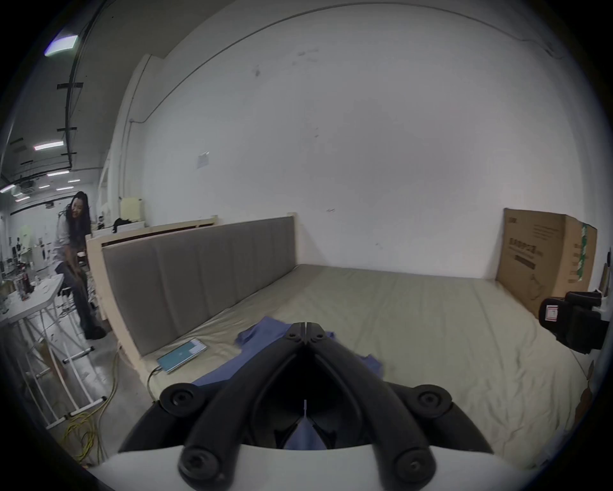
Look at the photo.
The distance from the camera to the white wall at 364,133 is 1009 mm.
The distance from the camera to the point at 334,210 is 1204 mm.
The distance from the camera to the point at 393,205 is 1046 mm.
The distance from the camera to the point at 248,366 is 66 mm.
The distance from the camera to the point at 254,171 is 1382 mm.
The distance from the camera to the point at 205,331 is 540 mm.
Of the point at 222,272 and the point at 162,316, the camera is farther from the point at 222,272.
